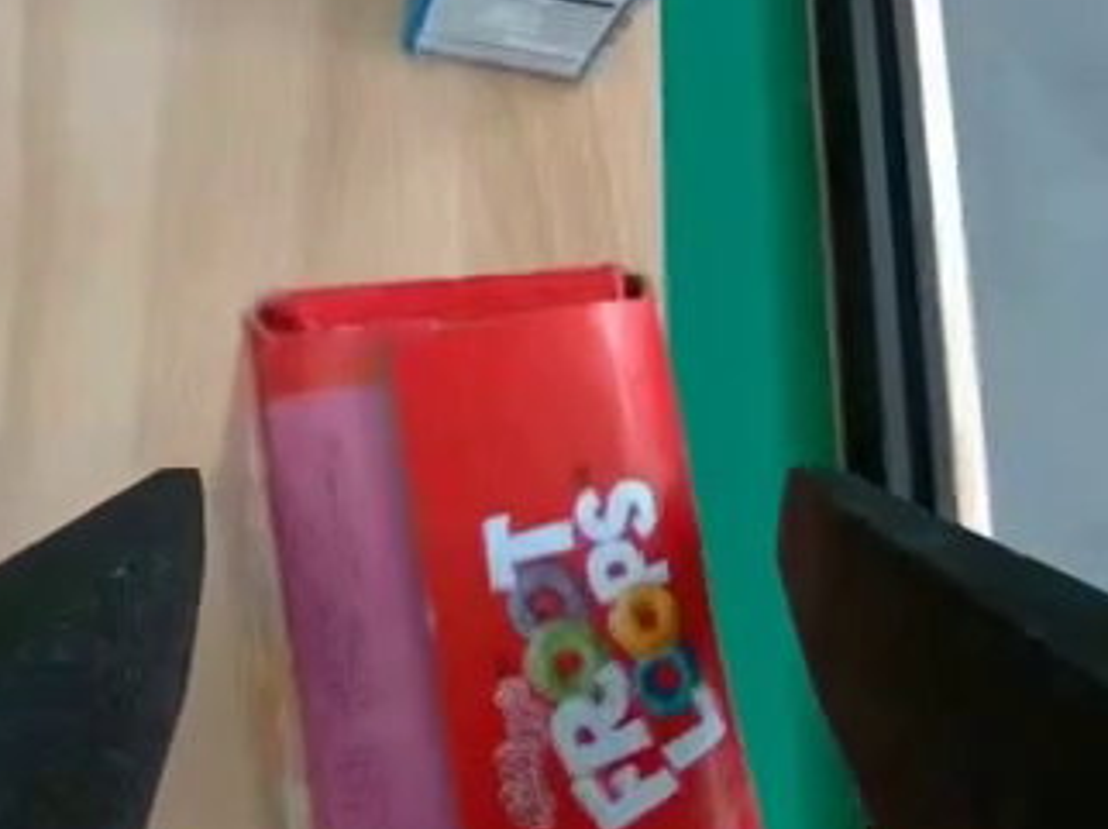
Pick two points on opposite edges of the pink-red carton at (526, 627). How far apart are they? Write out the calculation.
Real span ≈ 4.0 cm
Opposite edges: (293, 659), (709, 602)
Apparent span = sqrt((709 - 293)^2 + (659 - 602)^2) = 420 px
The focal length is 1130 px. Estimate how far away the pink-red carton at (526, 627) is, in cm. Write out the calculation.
Depth = focal length * real span / apparent span = 1130 * 4.0 / 420 = 10.8 cm
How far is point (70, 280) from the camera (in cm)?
22.6
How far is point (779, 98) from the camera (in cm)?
31.4
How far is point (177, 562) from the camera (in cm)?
9.5
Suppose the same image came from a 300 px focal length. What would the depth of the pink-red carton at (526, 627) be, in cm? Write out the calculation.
Depth = focal length * real span / apparent span = 300 * 4.0 / 420 = 2.9 cm
